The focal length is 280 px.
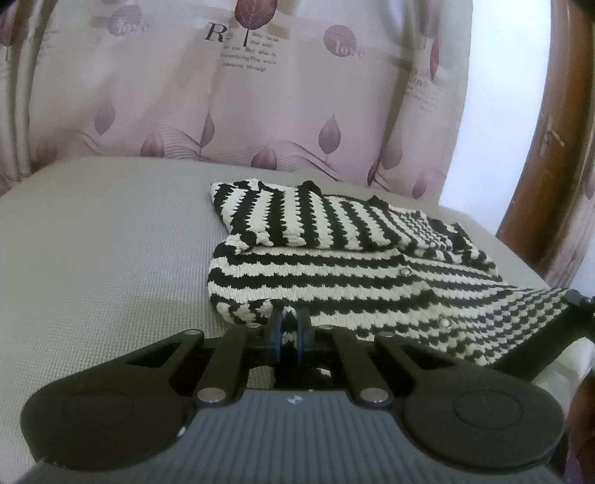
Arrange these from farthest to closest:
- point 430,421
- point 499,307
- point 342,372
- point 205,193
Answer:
point 205,193
point 499,307
point 342,372
point 430,421

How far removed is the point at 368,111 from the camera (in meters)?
0.570

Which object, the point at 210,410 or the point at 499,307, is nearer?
the point at 210,410

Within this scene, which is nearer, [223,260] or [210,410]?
[210,410]

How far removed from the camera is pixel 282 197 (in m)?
0.404

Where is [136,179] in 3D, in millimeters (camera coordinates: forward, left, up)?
(412, 269, 120)

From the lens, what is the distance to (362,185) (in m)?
0.680

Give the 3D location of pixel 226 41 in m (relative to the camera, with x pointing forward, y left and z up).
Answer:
(0.394, 0.121, 0.383)

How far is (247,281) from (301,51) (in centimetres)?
48.4

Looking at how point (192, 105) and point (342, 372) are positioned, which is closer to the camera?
point (342, 372)

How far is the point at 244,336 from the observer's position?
0.094 meters

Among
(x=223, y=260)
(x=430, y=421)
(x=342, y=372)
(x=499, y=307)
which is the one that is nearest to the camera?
(x=430, y=421)

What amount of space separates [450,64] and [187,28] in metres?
0.619

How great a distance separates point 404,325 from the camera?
243 millimetres

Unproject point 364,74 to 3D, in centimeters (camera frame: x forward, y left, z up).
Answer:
(51.5, -16.2, 39.0)

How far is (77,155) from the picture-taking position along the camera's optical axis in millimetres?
468

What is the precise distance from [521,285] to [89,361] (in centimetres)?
64.9

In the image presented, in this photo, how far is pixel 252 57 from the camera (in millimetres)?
421

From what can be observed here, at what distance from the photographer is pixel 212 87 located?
0.464 m

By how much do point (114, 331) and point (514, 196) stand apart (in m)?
1.198

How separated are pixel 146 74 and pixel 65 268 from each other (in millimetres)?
446

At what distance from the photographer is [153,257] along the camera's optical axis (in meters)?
0.256

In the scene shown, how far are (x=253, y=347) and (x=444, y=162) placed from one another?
776 millimetres
